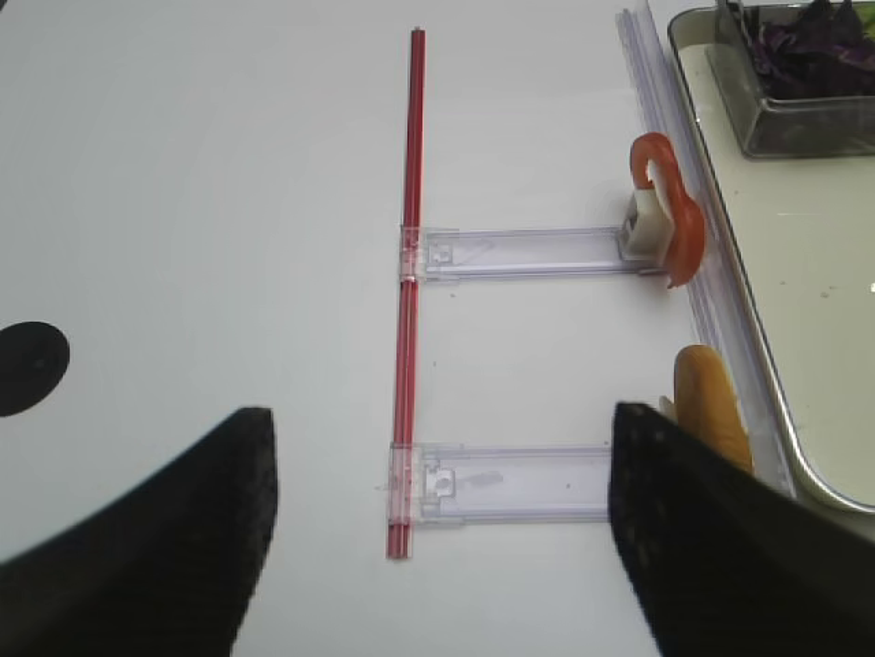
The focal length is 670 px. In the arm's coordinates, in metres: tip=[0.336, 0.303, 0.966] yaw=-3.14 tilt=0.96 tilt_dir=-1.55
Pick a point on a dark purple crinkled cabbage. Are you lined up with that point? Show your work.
Dark purple crinkled cabbage: pixel (818, 55)
Spot straight below the gripper: (447, 624)
Error right in the image ~ 0.247 m
Error up in the image ~ 0.329 m
Image right, in the arm's axes = (cos(yaw), sin(yaw)) = (cos(-3.14), sin(-3.14)) = (-1.000, -0.002)
Image up, in the arm's axes = (-sin(yaw), cos(yaw)) = (0.002, -1.000)
Move = error right * image right + error up * image up = 0.247 * (-1.000, -0.002) + 0.329 * (0.002, -1.000) = (-0.246, -0.329) m
New position = tip + move = (0.336, 0.303) + (-0.246, -0.329) = (0.090, -0.026) m
Distance to move = sqrt((-0.246)**2 + (-0.329)**2) = 0.411 m
Lined up (within 0.02 m)? 0.411 >= 0.02, so no
